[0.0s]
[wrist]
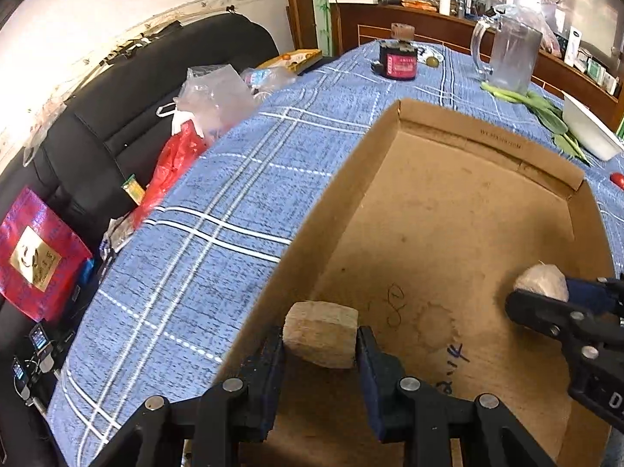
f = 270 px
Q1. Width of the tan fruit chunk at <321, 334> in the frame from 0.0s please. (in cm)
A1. 3.0cm

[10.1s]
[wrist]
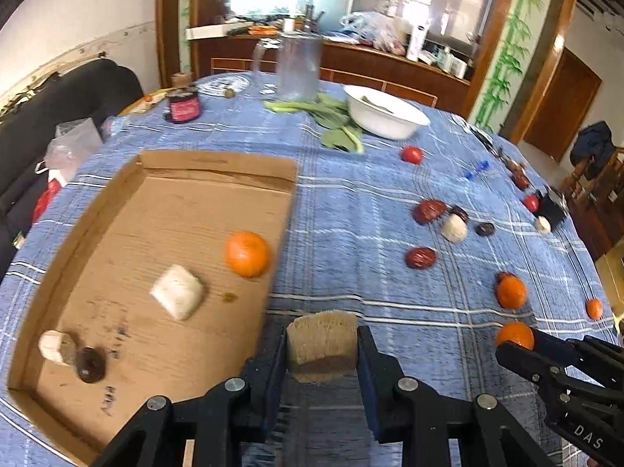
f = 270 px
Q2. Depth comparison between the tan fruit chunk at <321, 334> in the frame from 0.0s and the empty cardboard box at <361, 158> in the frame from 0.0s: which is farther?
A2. the empty cardboard box

